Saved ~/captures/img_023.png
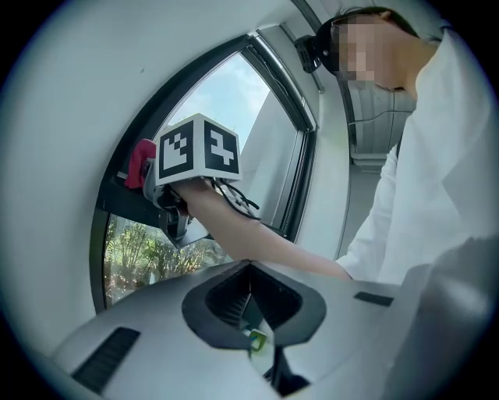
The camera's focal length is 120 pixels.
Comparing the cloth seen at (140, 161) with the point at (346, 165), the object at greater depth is the point at (346, 165).
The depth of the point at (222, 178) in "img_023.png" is 4.8 in.
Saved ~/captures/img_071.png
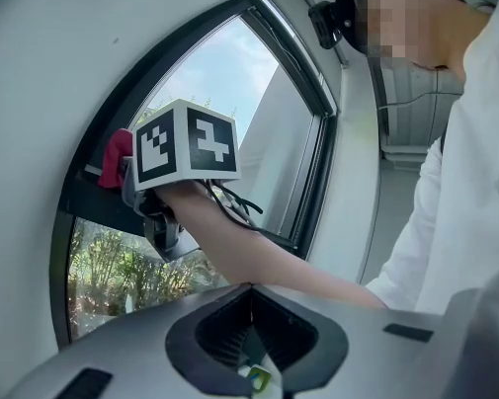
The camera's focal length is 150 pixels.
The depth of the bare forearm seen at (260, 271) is 4.7 in.
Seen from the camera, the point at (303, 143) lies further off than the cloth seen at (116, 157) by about 23.9 in.
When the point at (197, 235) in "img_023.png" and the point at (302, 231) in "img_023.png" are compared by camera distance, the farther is the point at (302, 231) in "img_023.png".
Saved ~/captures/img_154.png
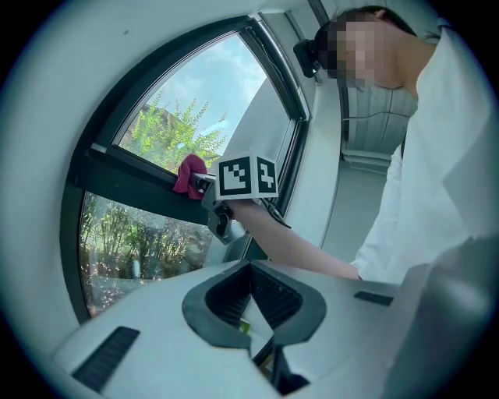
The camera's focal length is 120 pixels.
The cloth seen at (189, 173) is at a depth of 9.1 in.
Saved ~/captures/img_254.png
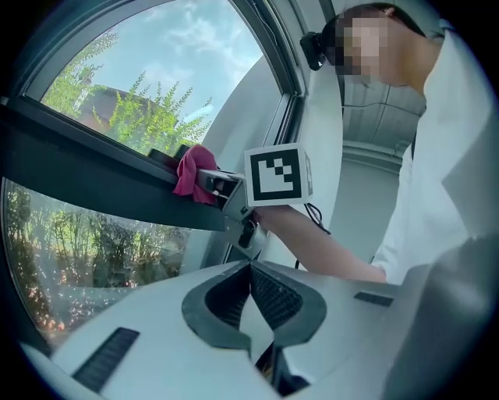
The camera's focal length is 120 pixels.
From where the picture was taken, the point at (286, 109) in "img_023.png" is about 25.1 in away.
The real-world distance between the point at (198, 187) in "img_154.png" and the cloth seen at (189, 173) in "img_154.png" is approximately 1.8 in.
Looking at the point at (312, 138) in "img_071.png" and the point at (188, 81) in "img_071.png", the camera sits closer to the point at (188, 81) in "img_071.png".
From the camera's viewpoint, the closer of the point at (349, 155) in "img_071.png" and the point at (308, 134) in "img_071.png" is the point at (349, 155) in "img_071.png".
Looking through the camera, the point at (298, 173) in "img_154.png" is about 26.2 in away.
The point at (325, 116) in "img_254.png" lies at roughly 18.8 in from the camera.
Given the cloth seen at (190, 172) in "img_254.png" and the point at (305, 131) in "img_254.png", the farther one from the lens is the point at (305, 131) in "img_254.png".
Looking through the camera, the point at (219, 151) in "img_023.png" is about 4.5 in away.
